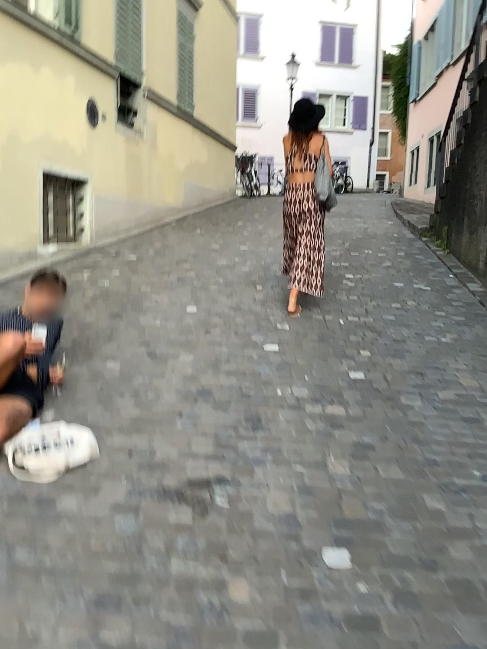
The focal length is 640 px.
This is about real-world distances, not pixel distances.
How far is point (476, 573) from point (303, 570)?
1.87 ft

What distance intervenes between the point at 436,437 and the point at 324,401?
2.04 feet

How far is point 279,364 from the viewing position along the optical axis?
13.1 feet

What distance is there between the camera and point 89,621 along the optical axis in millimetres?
1838

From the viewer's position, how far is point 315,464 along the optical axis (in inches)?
110

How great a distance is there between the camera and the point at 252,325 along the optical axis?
15.2 feet

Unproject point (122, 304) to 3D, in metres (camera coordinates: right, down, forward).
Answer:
(-0.90, -0.15, 4.78)

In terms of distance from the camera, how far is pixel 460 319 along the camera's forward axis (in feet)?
16.5

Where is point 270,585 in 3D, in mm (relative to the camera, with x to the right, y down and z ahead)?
(83, 811, 2034)

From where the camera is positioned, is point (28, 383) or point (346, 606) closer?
point (346, 606)

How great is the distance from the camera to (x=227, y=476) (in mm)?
2610

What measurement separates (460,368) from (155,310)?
2148mm

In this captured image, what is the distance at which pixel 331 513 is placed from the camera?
96.0 inches

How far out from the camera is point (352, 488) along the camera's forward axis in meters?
2.62

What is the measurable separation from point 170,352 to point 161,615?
2319 millimetres

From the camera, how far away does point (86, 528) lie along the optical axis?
7.28 ft

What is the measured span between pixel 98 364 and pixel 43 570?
6.41 feet

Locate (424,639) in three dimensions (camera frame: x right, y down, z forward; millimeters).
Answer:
(508, 885, 1854)

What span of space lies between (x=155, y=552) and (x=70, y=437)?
816 millimetres
